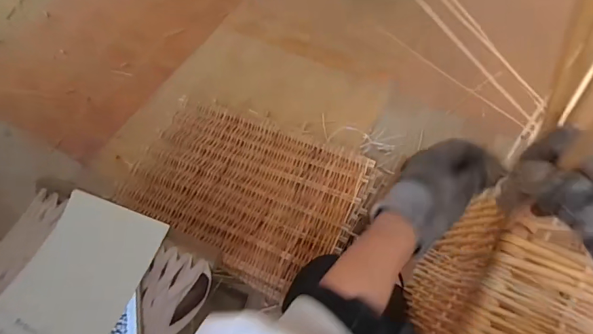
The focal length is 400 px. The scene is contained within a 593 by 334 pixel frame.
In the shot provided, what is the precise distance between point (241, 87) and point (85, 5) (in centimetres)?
60.1

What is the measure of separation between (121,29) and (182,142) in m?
0.550

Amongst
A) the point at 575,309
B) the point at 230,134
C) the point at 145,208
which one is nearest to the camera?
the point at 575,309

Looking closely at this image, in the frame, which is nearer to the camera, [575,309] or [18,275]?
[575,309]

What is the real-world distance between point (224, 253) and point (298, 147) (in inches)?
11.29

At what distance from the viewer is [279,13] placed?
119.0 cm

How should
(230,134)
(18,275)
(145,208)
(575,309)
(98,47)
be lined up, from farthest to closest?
(98,47) → (230,134) → (145,208) → (18,275) → (575,309)

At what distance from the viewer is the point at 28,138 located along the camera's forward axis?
1025 mm

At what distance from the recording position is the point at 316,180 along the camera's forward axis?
2.799 ft

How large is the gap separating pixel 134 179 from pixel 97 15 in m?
0.664

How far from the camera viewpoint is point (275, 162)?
883mm

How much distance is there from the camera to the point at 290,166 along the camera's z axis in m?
0.875

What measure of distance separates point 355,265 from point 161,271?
1.117 feet

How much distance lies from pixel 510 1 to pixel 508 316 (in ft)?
4.642

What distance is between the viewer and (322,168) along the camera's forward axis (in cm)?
86.8

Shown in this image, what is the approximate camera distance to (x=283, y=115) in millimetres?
1113

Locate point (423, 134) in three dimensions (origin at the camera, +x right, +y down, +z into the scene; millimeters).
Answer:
(320, -83, 1004)

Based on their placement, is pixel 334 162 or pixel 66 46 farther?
pixel 66 46

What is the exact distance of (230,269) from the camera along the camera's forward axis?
0.783m

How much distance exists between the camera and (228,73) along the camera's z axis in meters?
1.132

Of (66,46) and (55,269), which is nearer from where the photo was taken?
(55,269)

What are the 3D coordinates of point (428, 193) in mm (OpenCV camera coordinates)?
(109, 22, 329)

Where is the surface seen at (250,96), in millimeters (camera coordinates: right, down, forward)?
(-129, -199, 1116)
